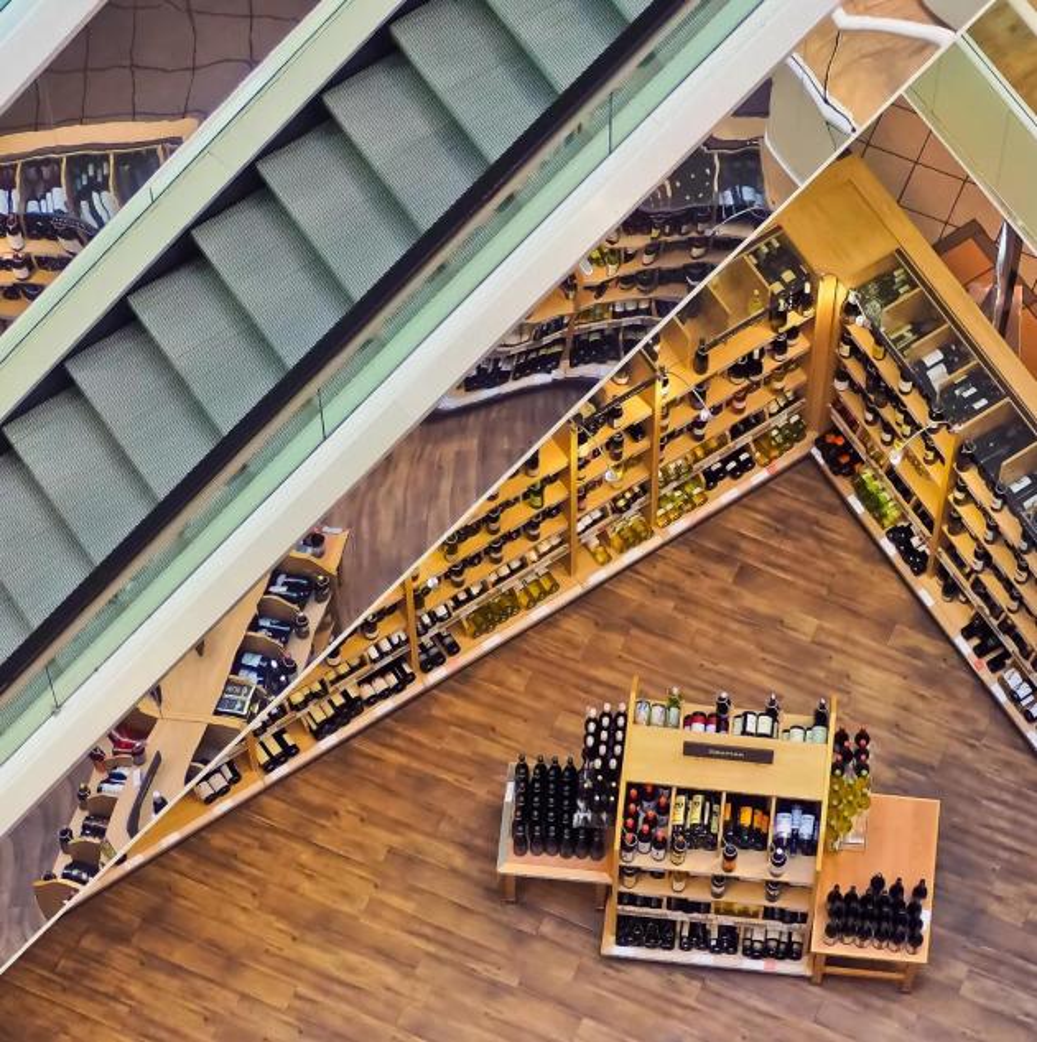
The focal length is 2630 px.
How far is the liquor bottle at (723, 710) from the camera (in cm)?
1413.3
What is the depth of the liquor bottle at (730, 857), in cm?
1379.3
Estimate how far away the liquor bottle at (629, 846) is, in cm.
1389.1
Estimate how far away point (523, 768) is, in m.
14.281
